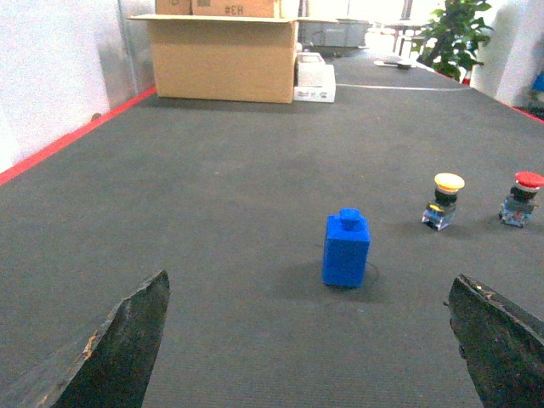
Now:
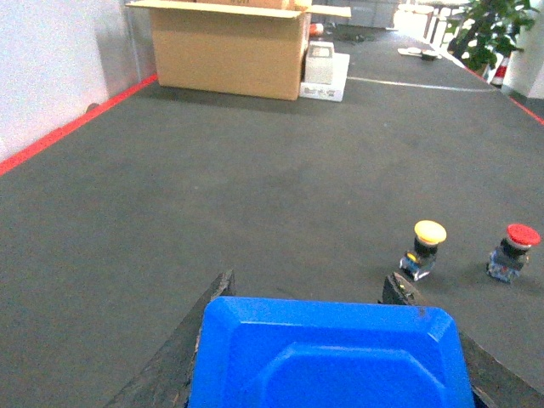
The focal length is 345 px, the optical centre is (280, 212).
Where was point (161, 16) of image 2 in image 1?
[159, 28]
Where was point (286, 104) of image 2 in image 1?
[282, 106]
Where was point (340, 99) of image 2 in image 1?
[332, 100]
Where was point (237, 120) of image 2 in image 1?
[240, 120]
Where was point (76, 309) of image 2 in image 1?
[125, 273]
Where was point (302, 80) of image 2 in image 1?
[295, 84]
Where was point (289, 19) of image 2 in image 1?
[284, 24]
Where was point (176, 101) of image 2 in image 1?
[177, 108]
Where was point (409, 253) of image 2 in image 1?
[431, 204]
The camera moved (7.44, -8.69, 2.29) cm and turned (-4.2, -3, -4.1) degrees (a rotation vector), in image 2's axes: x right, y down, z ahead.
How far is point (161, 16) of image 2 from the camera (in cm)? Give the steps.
Same point in image 1: (159, 28)
Lens distortion: small
Without the rotation = (159, 28) rotated by (4.2, 3, 4.1) degrees = (189, -10)
Disparity in x = 189 - 161 = 28 px
Pixels from centre = 189 - 280 = -91 px
Depth = (focal length · move right - pixels from centre · move ahead) / disparity = (345 · 7.44 - (-91) · 2.29) / 28 = (2566.8 - (-208.39)) / 28 = 2775.19 / 28 = 99.1 cm
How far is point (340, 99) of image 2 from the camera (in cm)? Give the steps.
Same point in image 1: (332, 100)
Lens distortion: small
Without the rotation = (332, 100) rotated by (4.2, 3, 4.1) degrees = (361, 75)
Disparity in y = 75 - 99 = -24 px
Pixels from centre = 75 - 212 = -137 px
Depth = (focal length · move down - pixels from centre · move ahead) / disparity = (345 · (-8.69) - (-137) · 2.29) / (-24) = (-2998.05 - (-313.73)) / (-24) = -2684.32 / (-24) = 111.8 cm
